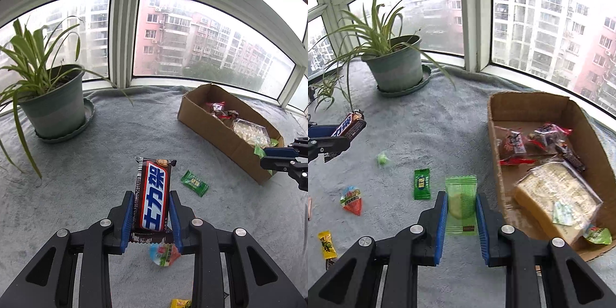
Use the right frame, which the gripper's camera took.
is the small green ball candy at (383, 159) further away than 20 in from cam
no

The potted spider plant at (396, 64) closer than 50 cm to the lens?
yes

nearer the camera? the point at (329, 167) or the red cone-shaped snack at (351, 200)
The red cone-shaped snack at (351, 200) is closest.

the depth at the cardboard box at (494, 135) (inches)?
Roughly 8.1 in.

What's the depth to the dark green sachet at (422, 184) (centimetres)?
23.5 cm.

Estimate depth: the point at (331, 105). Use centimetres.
Approximately 39.0 cm.

